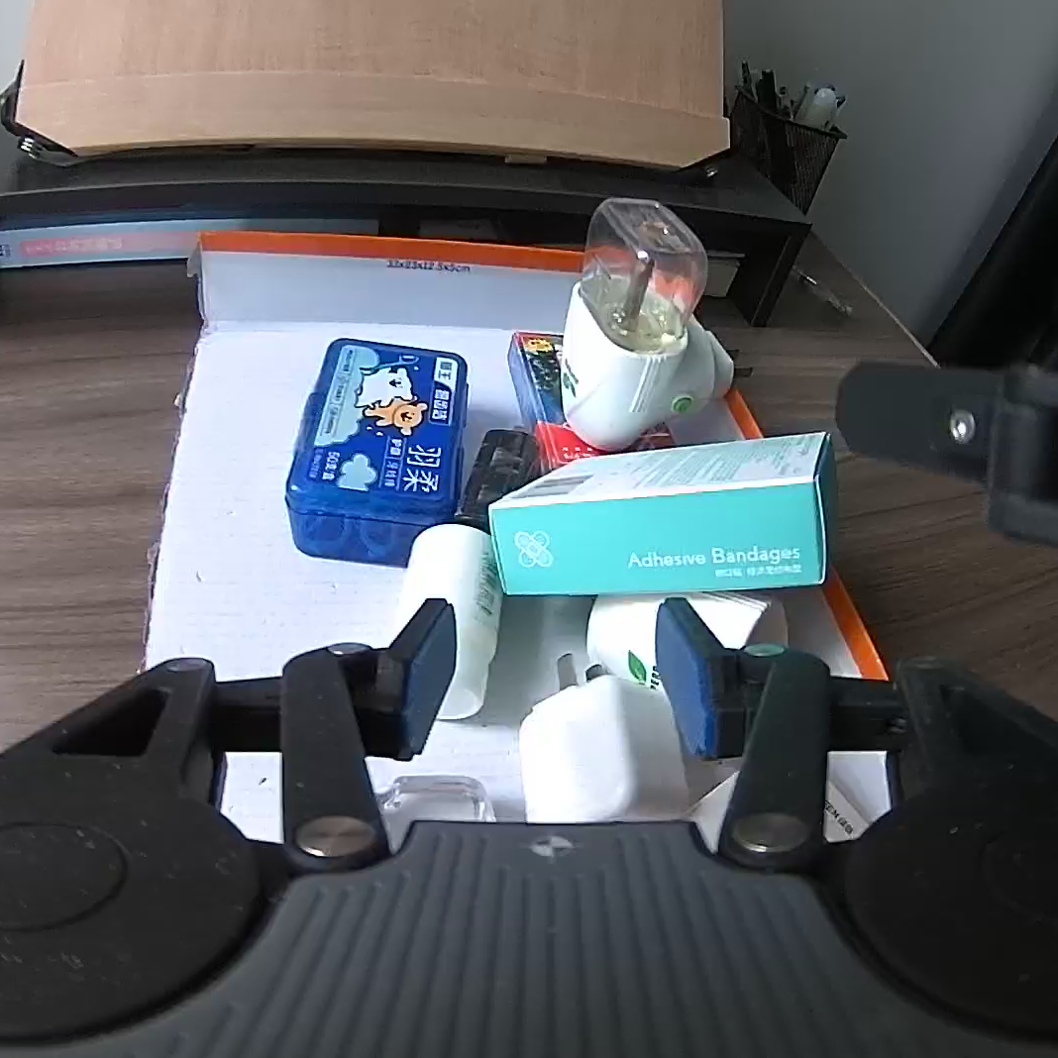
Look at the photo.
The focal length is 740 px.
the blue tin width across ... 5.8 cm
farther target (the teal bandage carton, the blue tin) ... the blue tin
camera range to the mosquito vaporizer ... 25.5 cm
